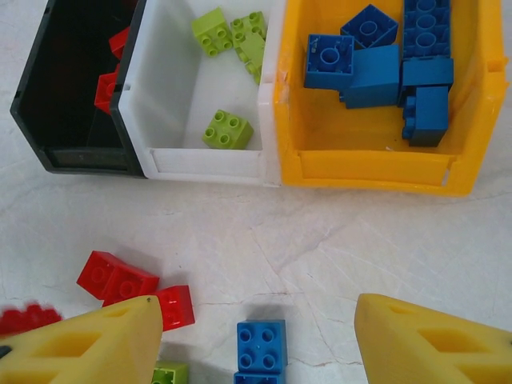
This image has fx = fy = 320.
1. Would a small pan to the right move the orange-yellow bin at (360,168) closer to the edge of the picture?
no
2. If the orange-yellow bin at (360,168) slid sideways at a constant speed, which way, right or left, would get it out of the photo sooner?
right
3. If the camera pans steadily, which direction, left or right, makes the black bin at (49,119) drop out of view soonest?
right
4. Does the part of the white bin at (172,119) lie within pixel columns 0 to width / 2?
yes
